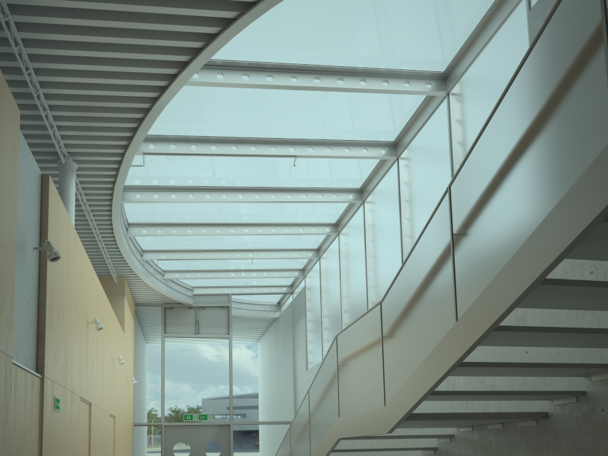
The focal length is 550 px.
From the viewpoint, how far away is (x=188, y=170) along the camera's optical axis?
9.81m

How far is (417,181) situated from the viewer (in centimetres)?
874

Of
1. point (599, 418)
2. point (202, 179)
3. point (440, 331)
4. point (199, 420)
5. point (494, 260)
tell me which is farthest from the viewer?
point (199, 420)

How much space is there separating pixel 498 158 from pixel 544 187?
53cm

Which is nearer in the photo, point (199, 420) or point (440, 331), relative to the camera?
point (440, 331)

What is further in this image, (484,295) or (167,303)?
(167,303)

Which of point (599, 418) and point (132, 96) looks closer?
point (599, 418)

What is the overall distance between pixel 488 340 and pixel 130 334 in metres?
12.4

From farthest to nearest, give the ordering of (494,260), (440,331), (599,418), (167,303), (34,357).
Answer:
(167,303) > (34,357) > (599,418) > (440,331) > (494,260)

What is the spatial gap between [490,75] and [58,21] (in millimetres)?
4532

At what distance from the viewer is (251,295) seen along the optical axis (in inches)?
672

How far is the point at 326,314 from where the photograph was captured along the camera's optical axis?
13.3 meters

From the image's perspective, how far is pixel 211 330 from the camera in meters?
16.4

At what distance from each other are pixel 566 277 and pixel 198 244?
9.47 m

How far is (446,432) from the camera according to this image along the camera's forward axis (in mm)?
6765

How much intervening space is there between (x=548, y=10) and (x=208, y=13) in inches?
126

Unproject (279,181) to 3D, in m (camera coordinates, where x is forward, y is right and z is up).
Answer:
(10.56, -0.43, 0.77)

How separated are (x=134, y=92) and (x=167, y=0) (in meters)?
1.37

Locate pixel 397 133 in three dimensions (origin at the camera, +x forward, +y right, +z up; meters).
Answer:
(9.39, 1.45, 1.38)

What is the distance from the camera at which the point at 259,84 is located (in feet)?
24.5

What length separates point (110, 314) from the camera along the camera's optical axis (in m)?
10.4

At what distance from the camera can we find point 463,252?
3825mm

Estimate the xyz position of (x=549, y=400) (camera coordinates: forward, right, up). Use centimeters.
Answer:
(498, 231, -157)
